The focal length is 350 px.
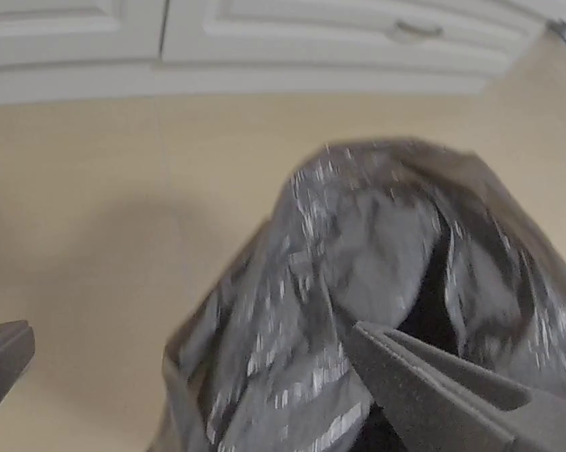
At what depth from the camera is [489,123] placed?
794 mm

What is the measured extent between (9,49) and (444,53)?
2.314ft

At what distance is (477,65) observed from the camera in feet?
2.213

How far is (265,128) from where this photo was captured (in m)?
0.517

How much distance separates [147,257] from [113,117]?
0.207m

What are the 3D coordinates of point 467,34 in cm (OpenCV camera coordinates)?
(35.6, -32.4, 56.3)

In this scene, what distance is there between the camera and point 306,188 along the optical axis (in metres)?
0.149

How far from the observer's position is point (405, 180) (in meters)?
0.165

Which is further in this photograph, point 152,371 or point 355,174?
point 152,371

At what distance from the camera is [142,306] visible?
35.1 cm

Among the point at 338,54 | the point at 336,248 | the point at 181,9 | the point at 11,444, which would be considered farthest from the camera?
the point at 338,54

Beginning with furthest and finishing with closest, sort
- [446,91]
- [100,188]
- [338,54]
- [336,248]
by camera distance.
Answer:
[446,91], [338,54], [100,188], [336,248]

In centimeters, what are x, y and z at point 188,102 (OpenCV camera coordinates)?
(-13.6, -18.3, 48.2)

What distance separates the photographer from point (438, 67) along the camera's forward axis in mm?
636

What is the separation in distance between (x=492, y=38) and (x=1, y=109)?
866 millimetres

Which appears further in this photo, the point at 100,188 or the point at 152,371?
the point at 100,188

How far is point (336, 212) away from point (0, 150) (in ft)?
1.397

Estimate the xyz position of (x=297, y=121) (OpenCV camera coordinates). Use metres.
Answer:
(0.026, -0.164, 0.548)

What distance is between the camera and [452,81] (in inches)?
28.39

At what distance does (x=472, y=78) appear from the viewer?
2.423 feet

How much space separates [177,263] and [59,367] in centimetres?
16.8

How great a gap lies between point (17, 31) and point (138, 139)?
0.679 feet

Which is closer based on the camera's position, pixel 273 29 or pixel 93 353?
pixel 93 353
